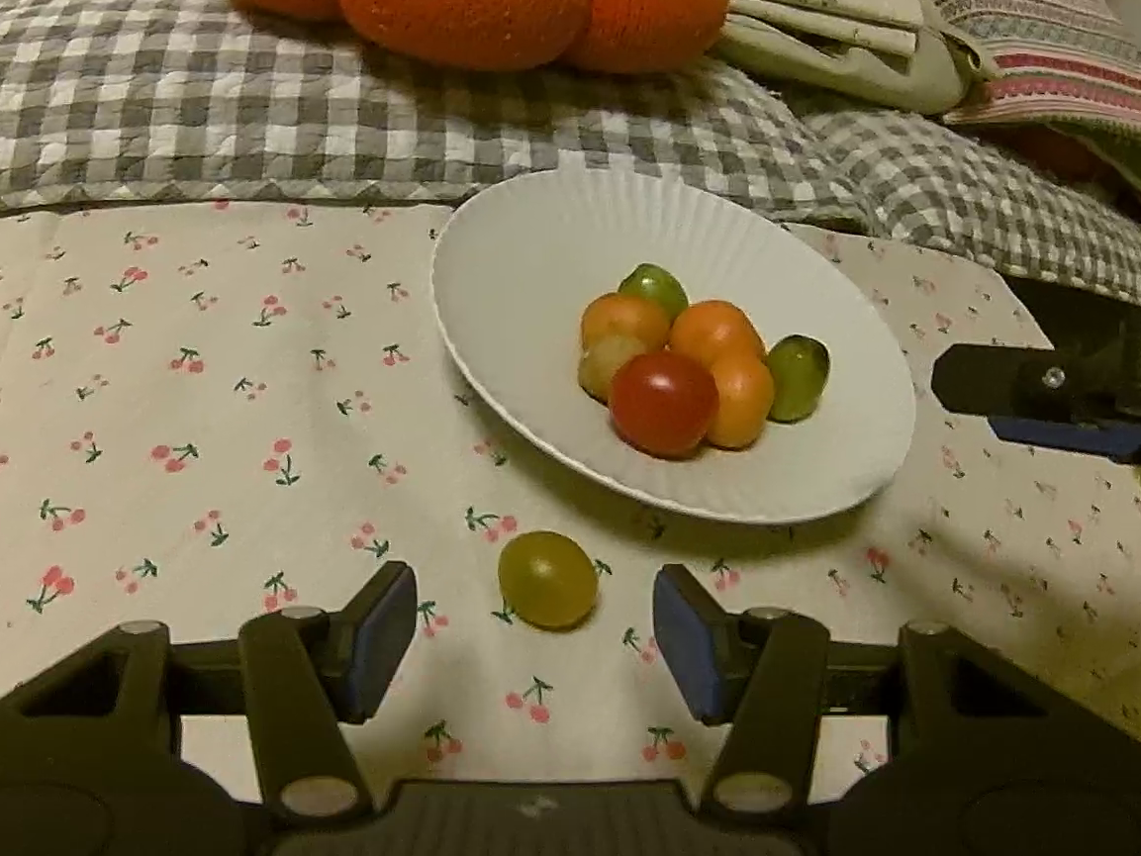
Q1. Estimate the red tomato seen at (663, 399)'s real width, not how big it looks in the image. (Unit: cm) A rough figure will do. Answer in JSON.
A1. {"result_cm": 4}

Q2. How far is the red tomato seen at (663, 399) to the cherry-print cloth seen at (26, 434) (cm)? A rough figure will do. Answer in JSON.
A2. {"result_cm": 23}

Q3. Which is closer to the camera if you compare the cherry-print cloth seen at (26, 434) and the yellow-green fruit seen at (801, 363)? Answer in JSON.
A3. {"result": "cherry-print cloth"}

